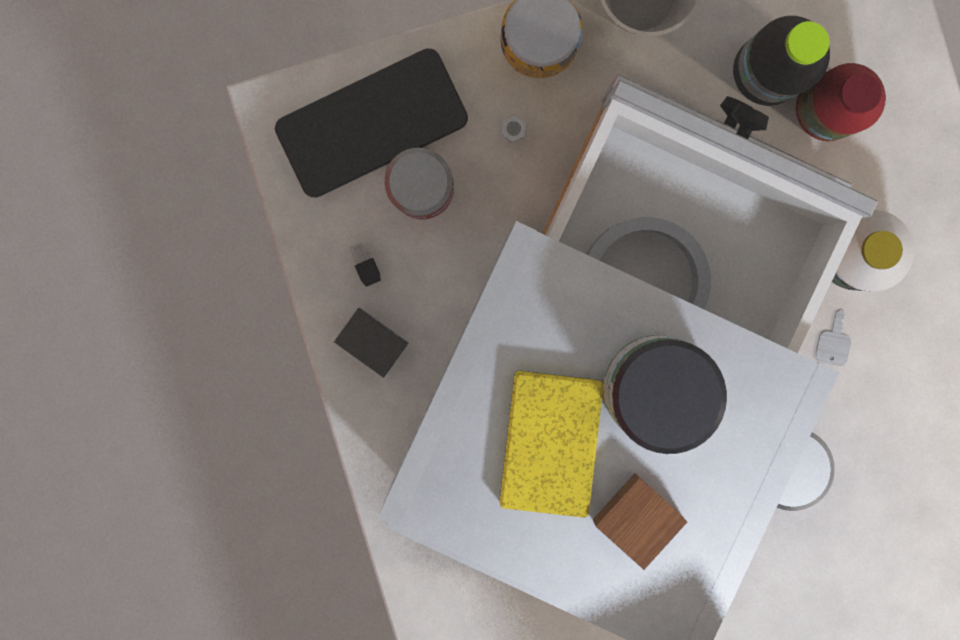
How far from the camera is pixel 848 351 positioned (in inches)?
74.51

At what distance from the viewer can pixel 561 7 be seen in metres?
1.794

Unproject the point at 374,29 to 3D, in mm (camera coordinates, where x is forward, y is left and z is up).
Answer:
(2757, 129, 354)

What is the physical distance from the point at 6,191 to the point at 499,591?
111.5cm

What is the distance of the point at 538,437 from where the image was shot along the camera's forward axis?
153.1 centimetres

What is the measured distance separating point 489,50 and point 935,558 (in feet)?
1.862

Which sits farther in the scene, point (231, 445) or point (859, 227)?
point (231, 445)

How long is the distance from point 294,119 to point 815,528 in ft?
1.821

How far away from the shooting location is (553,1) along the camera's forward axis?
70.62 inches

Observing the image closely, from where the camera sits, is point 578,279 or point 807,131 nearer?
point 578,279

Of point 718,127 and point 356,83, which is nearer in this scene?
point 718,127

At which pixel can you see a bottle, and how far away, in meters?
(876, 254), 1.752 meters

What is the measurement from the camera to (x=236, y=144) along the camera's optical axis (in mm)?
2760

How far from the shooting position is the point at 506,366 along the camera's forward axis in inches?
61.36

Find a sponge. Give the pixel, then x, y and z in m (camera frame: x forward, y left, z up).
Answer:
(551, 444), at (1.531, -0.048, -0.084)

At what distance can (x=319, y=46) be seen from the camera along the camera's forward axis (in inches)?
108.56

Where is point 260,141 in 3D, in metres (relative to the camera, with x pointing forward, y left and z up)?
(1.892, 0.184, 0.149)

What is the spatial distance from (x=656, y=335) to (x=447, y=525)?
19.5 cm

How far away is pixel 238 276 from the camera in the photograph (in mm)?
2763
